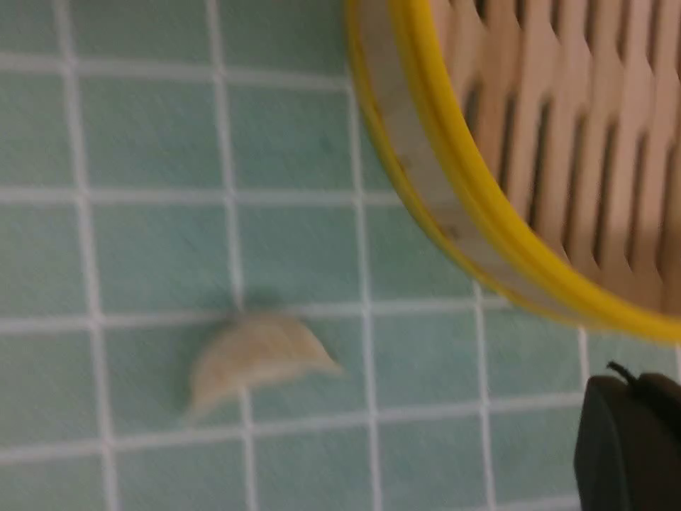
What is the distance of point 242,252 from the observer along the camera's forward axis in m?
0.24

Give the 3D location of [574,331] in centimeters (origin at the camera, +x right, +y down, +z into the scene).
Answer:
(10.1, 3.3, 27.0)

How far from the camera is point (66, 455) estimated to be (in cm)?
22.3

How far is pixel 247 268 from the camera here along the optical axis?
0.24 metres

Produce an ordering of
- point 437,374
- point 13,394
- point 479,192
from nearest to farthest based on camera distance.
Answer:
1. point 479,192
2. point 13,394
3. point 437,374

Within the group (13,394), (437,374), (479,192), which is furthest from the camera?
(437,374)

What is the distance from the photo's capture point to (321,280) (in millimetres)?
243

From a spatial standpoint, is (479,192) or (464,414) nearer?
(479,192)

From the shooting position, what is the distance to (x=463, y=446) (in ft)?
0.84

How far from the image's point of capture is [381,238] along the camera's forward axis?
0.25 m

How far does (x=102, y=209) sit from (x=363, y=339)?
0.10m

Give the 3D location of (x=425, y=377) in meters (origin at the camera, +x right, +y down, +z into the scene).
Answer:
(0.034, 0.049, 0.253)

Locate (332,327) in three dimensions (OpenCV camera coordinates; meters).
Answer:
(-0.003, 0.028, 0.244)

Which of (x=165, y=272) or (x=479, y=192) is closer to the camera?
(x=479, y=192)

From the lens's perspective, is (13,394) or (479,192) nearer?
(479,192)

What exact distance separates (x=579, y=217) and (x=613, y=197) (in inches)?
0.64

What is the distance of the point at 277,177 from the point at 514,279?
93 millimetres

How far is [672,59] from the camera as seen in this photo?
0.795ft

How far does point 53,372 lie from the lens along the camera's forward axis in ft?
0.73

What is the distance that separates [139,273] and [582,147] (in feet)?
0.55

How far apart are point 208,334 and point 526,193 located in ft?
0.42

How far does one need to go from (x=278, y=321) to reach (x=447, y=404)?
7.7 cm

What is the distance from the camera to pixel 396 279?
25.0 cm
